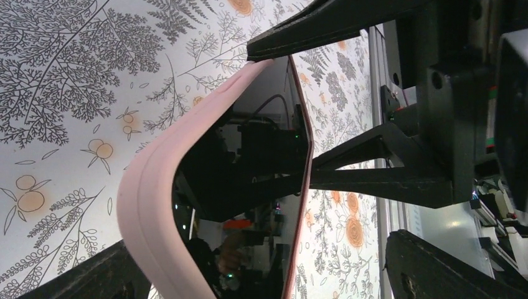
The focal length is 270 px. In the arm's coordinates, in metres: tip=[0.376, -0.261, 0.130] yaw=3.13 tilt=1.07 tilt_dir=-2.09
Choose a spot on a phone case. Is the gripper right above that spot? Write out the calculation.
Phone case: at (149, 187)
Going straight down, the gripper lands at: (150, 259)
Gap right in the picture ≈ -0.052 m
Gap up in the picture ≈ 0.005 m
Picture right, in the arm's axes = (cos(yaw), sin(yaw)) = (cos(3.13), sin(3.13)) = (-1.000, 0.012)
Picture up, in the arm's axes = (-sin(yaw), cos(yaw)) = (-0.012, -1.000)
Move = gap right × picture right + gap up × picture up = -0.052 × (-1.000, 0.012) + 0.005 × (-0.012, -1.000) = (0.052, -0.006) m
New position = tip + move = (0.376, -0.261) + (0.052, -0.006) = (0.428, -0.267) m
Distance to move = √(0.052² + (-0.006)²) = 0.052 m
Lined up (within 0.02 m)? 0.052 ≥ 0.02, so no
